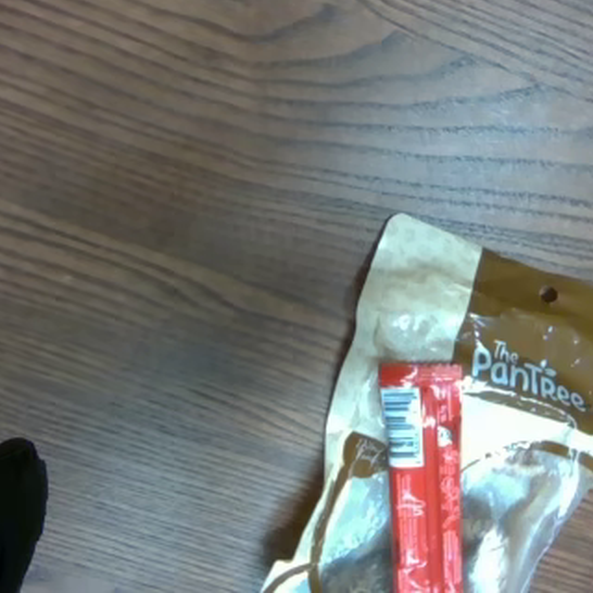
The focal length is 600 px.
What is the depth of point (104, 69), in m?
0.247
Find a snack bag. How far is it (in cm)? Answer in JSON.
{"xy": [567, 358], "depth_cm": 25.7}
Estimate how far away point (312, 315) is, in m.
0.268
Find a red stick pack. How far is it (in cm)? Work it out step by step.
Position in the image: (419, 386)
Edges: (391, 478), (458, 478)
Size in the image = 458 - 391 = 67 px
True size ≈ 2.7 cm
Distance from the camera = focal length * true size / size in the image = 600 * 2.7 / 67 = 24.2 cm
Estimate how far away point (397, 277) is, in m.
0.257
